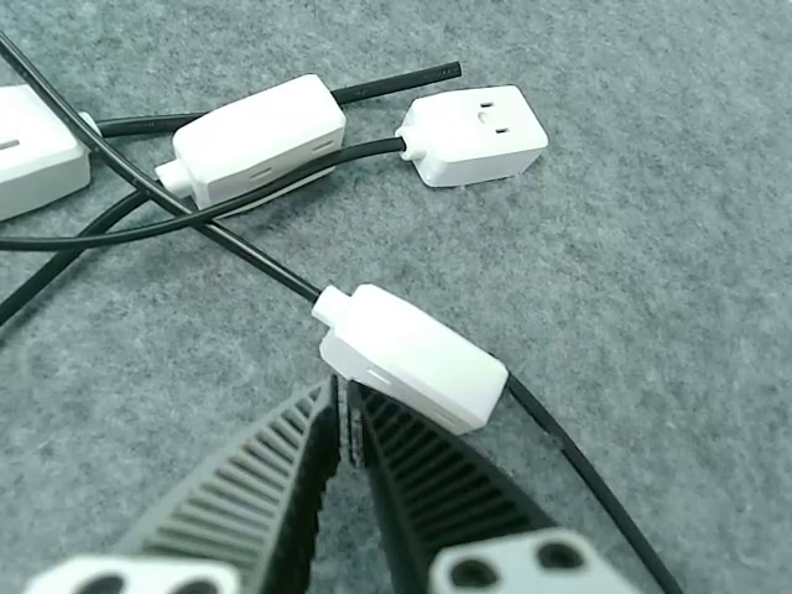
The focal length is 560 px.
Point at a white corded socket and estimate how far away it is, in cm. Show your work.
Pixel: (260, 136)
Edges: (163, 184), (335, 101)
Apparent size = √((335 − 163)² + (184 − 101)²) = 191 px
Real size ≈ 5.7 cm
Distance = focal length × real size ÷ apparent size = 560 × 5.7 ÷ 191 = 16.7 cm
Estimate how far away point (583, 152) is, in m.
0.243
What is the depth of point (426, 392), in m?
0.151
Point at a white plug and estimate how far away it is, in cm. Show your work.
Pixel: (474, 135)
Edges: (463, 90), (479, 180)
Apparent size = √((479 − 463)² + (180 − 90)²) = 91 px
Real size ≈ 3.3 cm
Distance = focal length × real size ÷ apparent size = 560 × 3.3 ÷ 91 = 20.3 cm
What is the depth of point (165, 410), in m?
0.156
